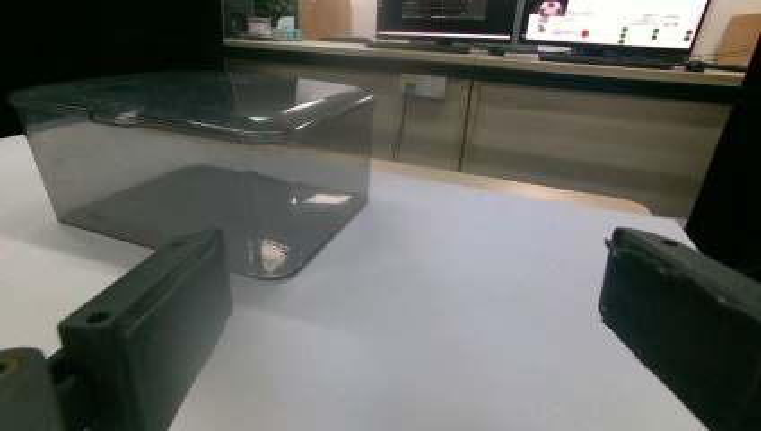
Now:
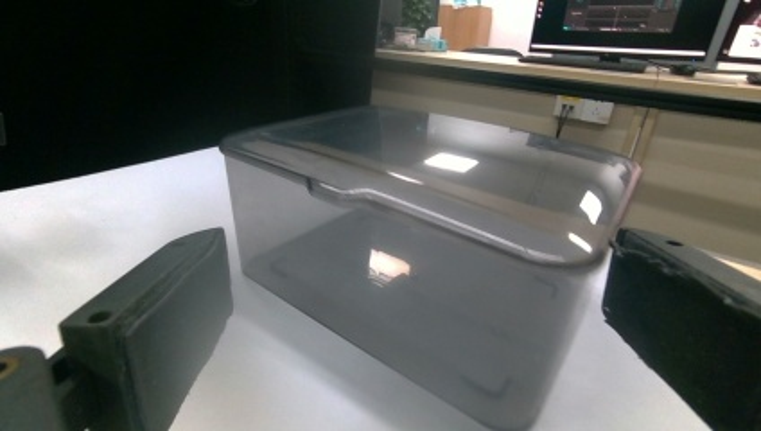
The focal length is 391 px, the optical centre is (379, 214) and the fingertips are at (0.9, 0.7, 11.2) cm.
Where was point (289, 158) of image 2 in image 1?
[74, 100]
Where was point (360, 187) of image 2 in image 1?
[130, 111]
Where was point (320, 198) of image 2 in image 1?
[102, 127]
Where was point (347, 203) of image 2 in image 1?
[123, 126]
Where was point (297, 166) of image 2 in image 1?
[80, 104]
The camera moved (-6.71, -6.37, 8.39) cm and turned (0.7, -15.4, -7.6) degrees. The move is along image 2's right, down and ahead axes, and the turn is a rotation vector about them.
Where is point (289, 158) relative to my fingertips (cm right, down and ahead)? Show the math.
Same point in image 1: (74, 100)
Lens distortion: small
With the camera's turn undone = (74, 100) rotated by (-0.7, 15.4, 7.6) degrees = (231, 94)
Shift in y = 94 - 158 = -64 px
Pixels from centre = 94 - 214 = -120 px
Depth = (focal length * move down - pixels from centre * move ahead) / shift = (391 * (-6.37) - (-120) * 8.39) / (-64) = (-2490.67 - (-1006.8)) / (-64) = -1483.87 / (-64) = 23.2 cm
Right of the camera = (x - centre x) * depth / focal length = (289 - 379) * 23.2 / 391 = -5.3 cm
Down from the camera = (y - centre y) * depth / focal length = (158 - 214) * 23.2 / 391 = -3.3 cm
From the fingertips = (right, down, depth) - fingertips = (-5.3, -3.3, 23.2) - (0.9, 0.7, 11.2) = (-6.2, -4.0, 12.0) cm
Between the fingers? no
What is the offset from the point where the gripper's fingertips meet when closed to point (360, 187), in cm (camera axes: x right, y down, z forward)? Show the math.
Same point in image 1: (130, 111)
Lens distortion: small
With the camera's turn undone = (130, 111) rotated by (-0.7, 15.4, 7.6) degrees = (272, 106)
Shift in x = 272 - 360 = -88 px
Pixels from centre = 272 - 379 = -107 px
Depth = (focal length * move right - pixels from centre * move ahead) / shift = (391 * (-6.71) - (-107) * 8.39) / (-88) = (-2623.61 - (-897.73)) / (-88) = -1725.88 / (-88) = 19.6 cm
Right of the camera = (x - centre x) * depth / focal length = (360 - 379) * 19.6 / 391 = -1.0 cm
Down from the camera = (y - centre y) * depth / focal length = (187 - 214) * 19.6 / 391 = -1.4 cm
From the fingertips = (right, down, depth) - fingertips = (-1.0, -1.4, 19.6) - (0.9, 0.7, 11.2) = (-1.9, -2.1, 8.4) cm
Between the fingers? no
